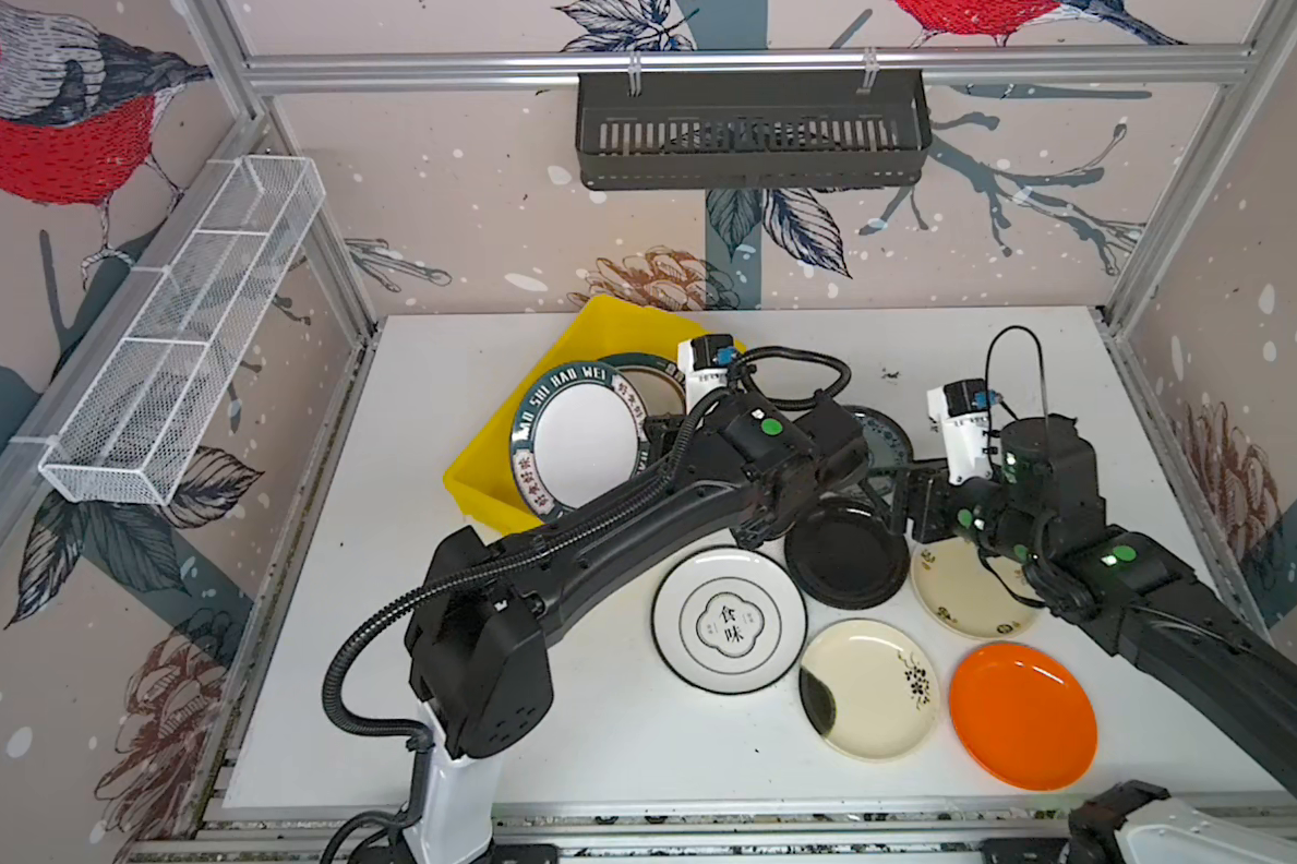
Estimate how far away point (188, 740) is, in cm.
85.8
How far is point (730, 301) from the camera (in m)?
1.28
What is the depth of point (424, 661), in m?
0.51
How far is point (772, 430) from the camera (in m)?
0.58
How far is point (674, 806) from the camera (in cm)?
81.4
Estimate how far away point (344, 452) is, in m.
1.10
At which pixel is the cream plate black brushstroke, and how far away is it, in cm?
(868, 688), 86.6 cm
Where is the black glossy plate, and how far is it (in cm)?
(847, 551), 96.5 cm
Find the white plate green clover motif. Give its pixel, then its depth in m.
(729, 619), 0.920 m
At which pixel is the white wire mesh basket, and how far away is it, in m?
(211, 266), 0.872 m
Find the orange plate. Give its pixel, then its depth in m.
(1030, 719), 0.838 m
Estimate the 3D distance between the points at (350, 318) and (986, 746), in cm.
106.6
